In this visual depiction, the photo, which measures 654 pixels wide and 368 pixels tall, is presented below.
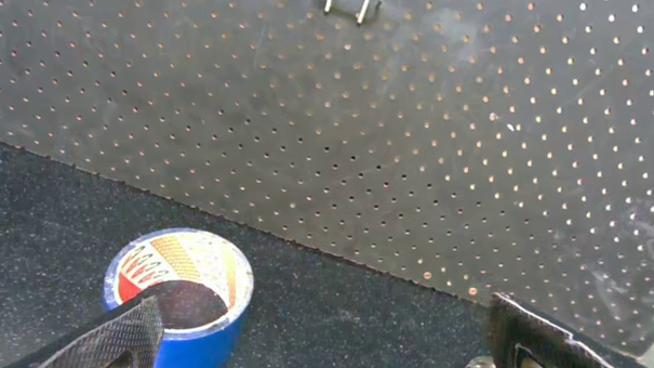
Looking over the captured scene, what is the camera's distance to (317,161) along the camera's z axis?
0.336 meters

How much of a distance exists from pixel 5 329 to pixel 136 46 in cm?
23.8

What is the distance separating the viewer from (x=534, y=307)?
0.365 metres

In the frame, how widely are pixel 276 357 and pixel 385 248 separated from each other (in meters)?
0.158

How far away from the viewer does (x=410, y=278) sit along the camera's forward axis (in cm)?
36.9

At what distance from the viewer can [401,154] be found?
0.325 meters

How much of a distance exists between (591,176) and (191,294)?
35.6 centimetres

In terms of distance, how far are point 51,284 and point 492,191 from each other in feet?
1.183

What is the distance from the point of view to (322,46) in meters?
0.301

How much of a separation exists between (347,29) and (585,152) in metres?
0.231

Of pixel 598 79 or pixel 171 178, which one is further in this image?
pixel 171 178

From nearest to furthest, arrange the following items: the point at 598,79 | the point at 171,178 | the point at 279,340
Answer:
the point at 279,340 → the point at 598,79 → the point at 171,178

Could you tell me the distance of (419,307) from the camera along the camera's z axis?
1.117ft

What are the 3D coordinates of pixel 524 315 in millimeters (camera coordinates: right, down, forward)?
(47, 31, 83)

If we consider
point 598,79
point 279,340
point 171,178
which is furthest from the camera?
point 171,178

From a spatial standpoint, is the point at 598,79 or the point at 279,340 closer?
the point at 279,340

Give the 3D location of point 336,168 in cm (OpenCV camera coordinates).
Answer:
(0.9, -1.5, 33.6)

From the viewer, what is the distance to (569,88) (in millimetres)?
292

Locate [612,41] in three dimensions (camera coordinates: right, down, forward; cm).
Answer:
(22.2, -11.1, 27.8)

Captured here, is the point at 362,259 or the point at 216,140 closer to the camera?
the point at 216,140

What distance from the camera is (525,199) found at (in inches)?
12.90

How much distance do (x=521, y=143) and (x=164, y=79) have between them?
1.066 feet

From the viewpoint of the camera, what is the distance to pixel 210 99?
32.7 cm
